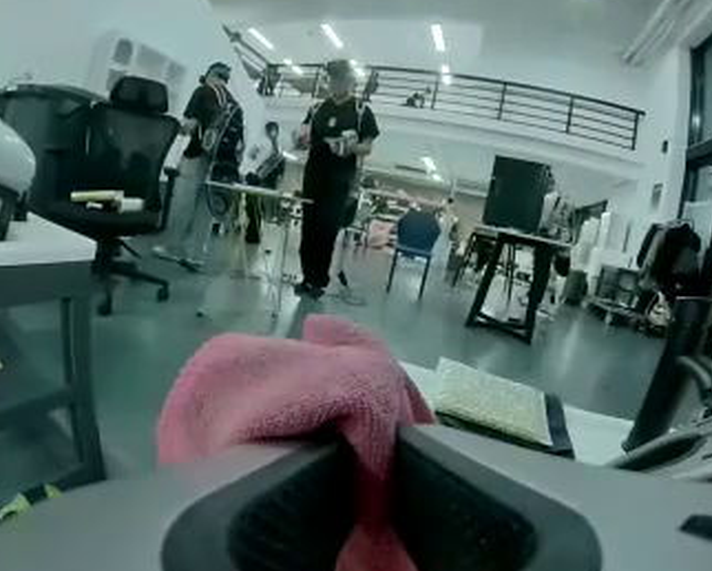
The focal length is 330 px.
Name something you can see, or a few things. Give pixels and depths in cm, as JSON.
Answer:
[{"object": "pink cloth", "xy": [295, 399], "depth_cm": 9.7}]

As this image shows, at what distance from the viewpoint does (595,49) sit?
177.59 inches

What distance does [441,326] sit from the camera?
2384 mm

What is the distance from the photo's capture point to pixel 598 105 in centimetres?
474.0

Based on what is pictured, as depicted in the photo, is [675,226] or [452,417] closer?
[452,417]

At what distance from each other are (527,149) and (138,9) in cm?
586.9

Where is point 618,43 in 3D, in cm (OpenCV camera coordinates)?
(482.2, -440.7, 428.1)

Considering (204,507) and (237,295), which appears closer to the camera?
(204,507)

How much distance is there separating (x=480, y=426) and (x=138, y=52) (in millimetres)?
3882

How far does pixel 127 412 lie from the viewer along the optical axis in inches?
34.94

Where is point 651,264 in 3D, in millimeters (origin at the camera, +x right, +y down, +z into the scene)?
(3695, -210, 3372)

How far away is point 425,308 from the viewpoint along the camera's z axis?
2.74m

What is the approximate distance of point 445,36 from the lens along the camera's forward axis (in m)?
5.11

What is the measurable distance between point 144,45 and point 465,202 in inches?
199.33

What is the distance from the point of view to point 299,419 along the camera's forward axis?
0.09 metres

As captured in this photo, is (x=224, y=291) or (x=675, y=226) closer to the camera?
(x=224, y=291)

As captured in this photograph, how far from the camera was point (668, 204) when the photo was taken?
12.482 feet

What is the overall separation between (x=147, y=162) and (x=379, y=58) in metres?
5.64
